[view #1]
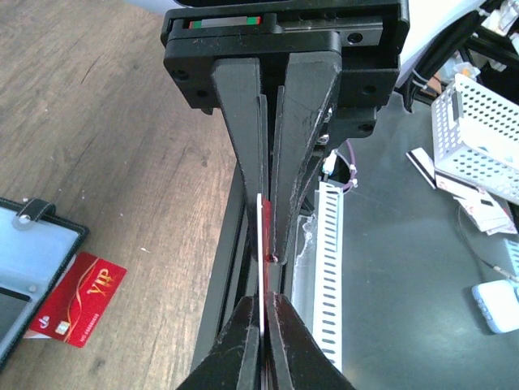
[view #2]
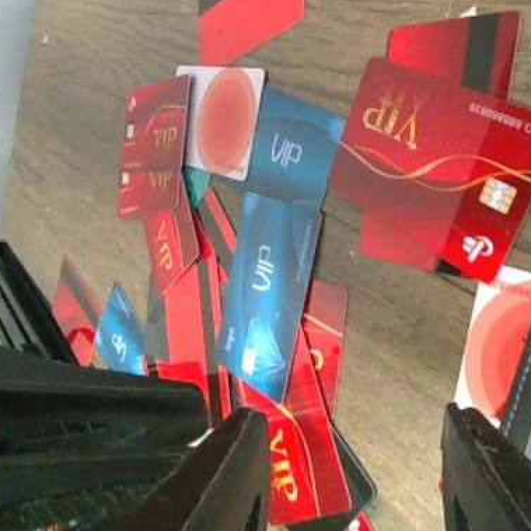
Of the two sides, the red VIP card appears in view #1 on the left.
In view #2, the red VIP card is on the right.
